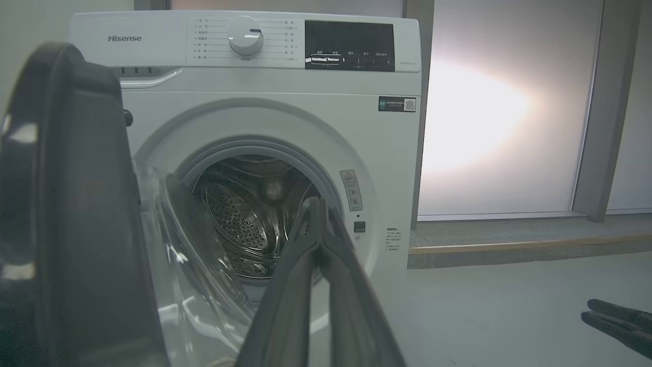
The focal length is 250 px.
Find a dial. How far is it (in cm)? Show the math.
Position in the image: (243, 31)
Endpoints: (228, 41), (260, 30)
Size in the image = sqrt((260 - 228)^2 + (41 - 30)^2) = 34 px
Actual size: about 5.2 cm
Depth = focal length * actual size / size in the image = 250 * 5.2 / 34 = 38.2 cm
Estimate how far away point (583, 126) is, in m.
1.28
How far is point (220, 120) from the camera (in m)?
0.42
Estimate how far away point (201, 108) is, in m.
0.41
